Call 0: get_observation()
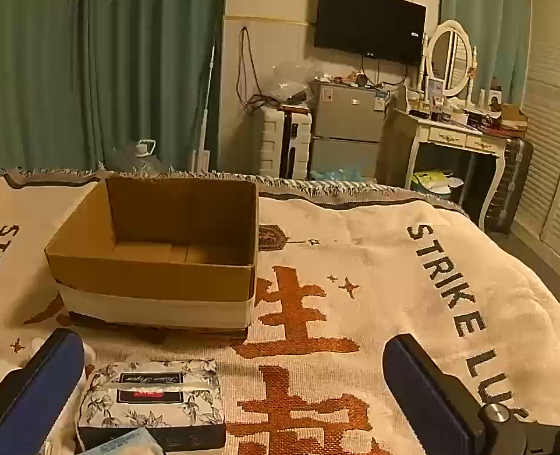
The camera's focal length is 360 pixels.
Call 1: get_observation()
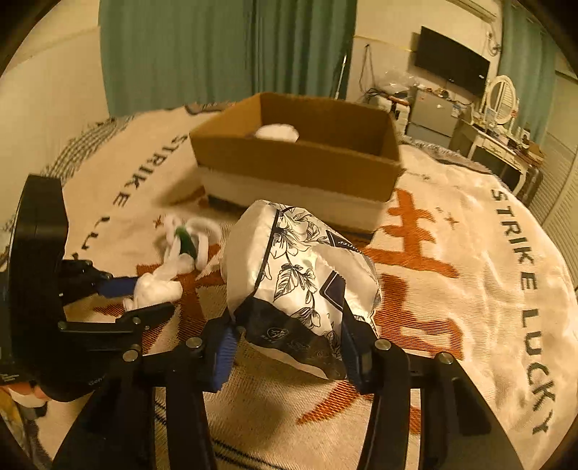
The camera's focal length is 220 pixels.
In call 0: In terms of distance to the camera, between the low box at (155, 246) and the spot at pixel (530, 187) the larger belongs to the spot at pixel (530, 187).
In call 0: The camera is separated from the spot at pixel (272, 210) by 0.63 m.
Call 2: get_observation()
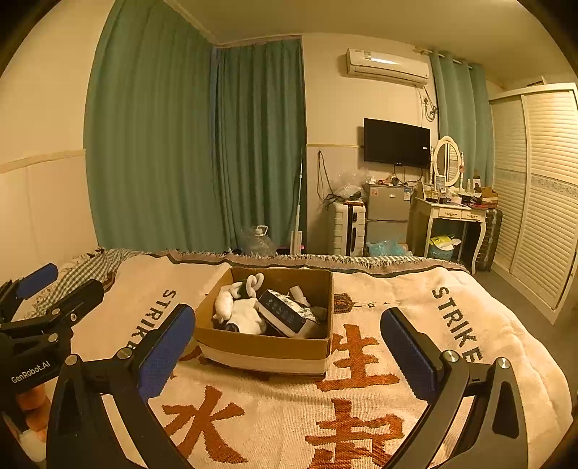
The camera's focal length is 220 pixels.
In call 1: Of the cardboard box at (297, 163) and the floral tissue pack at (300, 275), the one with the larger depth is the cardboard box.
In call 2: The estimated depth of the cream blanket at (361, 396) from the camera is 0.27 m.
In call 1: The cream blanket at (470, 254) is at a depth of 0.24 m.
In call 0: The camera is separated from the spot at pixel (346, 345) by 0.39 m.
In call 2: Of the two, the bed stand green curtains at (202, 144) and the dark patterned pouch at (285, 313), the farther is the bed stand green curtains.
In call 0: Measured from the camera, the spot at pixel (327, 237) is 0.57 m away.
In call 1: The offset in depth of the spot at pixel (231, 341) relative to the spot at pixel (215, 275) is -0.12 m.
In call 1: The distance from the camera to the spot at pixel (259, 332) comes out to 0.10 m.
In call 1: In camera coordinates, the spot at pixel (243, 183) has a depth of 0.22 m.
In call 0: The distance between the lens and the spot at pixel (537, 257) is 1.98 m.
